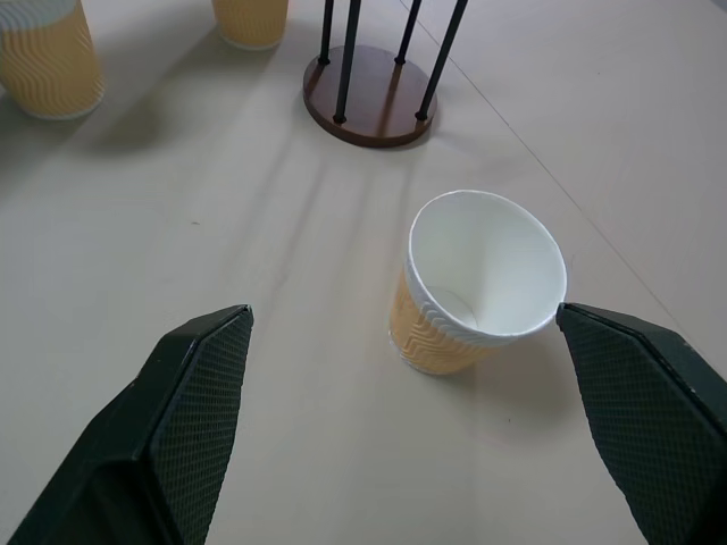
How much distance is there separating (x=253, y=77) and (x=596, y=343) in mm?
333

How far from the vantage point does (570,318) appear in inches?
3.85

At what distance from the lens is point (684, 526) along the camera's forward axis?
6.4 cm

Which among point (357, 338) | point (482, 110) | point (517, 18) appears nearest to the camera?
point (357, 338)

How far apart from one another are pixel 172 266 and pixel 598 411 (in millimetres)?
233

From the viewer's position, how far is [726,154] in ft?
1.339

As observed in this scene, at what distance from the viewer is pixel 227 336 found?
0.286ft

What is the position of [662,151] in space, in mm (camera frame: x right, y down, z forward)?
(271, -108, 394)

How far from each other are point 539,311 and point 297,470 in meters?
0.139

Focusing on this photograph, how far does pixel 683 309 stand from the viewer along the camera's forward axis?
0.316 meters

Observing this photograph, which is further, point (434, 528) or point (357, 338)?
point (357, 338)

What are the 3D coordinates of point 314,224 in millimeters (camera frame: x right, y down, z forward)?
(-28, -31, 290)

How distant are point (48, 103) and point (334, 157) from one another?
18.5cm

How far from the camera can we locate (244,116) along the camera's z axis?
32.4 cm

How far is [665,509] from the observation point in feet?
0.220

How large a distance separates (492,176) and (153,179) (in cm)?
24.0

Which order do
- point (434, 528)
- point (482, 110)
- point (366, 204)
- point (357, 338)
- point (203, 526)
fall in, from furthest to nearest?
point (482, 110) → point (366, 204) → point (357, 338) → point (434, 528) → point (203, 526)

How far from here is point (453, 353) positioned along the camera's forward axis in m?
0.206

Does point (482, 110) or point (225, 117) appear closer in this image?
point (225, 117)

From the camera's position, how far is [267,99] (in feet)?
1.106

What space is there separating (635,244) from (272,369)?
11.13 inches

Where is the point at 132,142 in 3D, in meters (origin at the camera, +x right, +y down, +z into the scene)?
(-0.150, -0.087, 0.296)

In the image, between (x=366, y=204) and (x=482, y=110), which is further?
(x=482, y=110)
